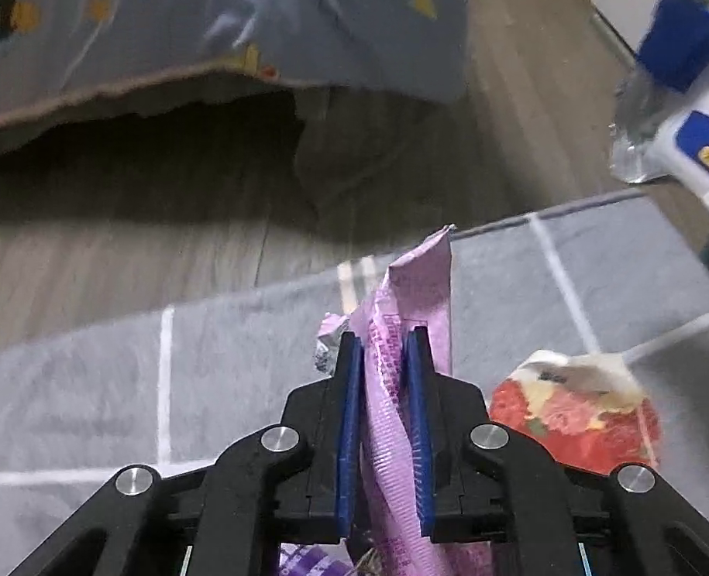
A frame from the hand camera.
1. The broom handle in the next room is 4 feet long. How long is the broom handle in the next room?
4 feet
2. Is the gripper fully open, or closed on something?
Closed on something
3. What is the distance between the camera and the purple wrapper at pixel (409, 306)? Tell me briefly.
13.2 cm or so.
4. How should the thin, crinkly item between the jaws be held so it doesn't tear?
Gently, without pulling hard
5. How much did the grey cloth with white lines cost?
I can't tell its price from the photo.
